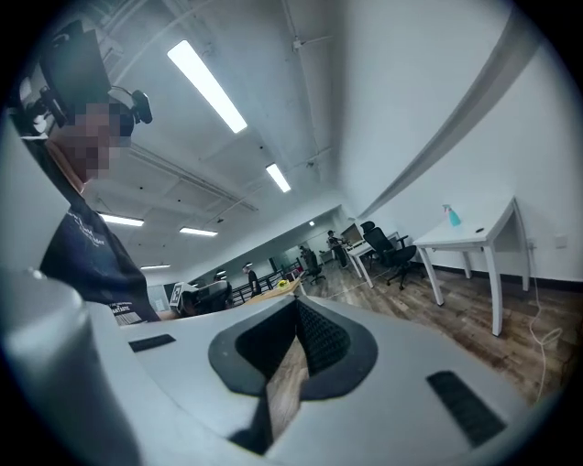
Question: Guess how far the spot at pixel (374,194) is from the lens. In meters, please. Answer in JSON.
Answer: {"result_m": 2.19}

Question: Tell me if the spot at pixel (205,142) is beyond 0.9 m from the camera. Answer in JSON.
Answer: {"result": true}

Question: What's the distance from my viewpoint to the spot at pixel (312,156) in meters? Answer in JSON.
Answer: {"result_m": 3.12}

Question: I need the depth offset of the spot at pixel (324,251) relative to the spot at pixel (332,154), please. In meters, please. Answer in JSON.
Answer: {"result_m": 2.30}

